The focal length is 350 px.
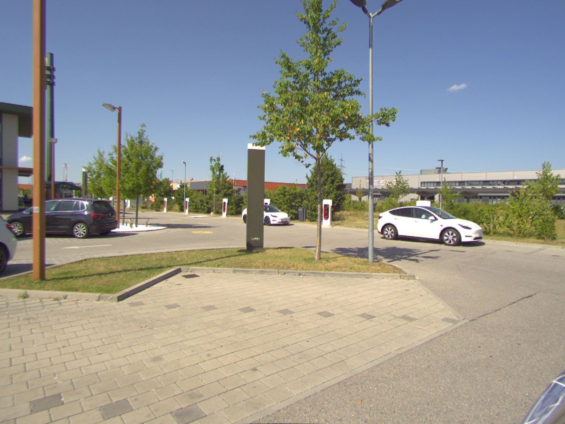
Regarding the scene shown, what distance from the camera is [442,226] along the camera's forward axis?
590 inches

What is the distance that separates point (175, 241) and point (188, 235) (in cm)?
222

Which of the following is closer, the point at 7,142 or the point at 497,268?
the point at 497,268

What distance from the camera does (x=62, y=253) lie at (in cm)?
997

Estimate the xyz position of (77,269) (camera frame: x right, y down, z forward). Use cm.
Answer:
(-429, 115, 733)

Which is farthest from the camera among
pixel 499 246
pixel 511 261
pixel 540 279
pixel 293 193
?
pixel 293 193

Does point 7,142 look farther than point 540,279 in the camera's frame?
Yes

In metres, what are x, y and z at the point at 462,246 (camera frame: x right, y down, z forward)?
(7.36, 1.34, 14.39)

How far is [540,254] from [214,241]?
37.5 ft

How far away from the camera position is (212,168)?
120ft

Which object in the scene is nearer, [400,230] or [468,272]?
[468,272]

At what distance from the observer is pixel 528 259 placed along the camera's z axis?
418 inches

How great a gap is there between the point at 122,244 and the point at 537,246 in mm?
15823

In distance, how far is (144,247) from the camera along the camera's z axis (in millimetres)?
11461

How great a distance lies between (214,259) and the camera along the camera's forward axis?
29.1 feet

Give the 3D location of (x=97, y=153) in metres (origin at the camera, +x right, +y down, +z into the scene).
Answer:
(-13.74, -4.18, 26.05)

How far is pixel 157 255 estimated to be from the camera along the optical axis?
9182mm

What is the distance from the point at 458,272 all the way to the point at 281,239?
26.0ft

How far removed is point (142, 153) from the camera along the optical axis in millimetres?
17726

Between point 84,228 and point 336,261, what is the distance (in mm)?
10450

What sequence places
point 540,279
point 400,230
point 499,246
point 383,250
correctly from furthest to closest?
point 400,230, point 499,246, point 383,250, point 540,279

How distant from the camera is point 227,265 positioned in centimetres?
806

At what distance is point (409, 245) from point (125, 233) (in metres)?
12.4
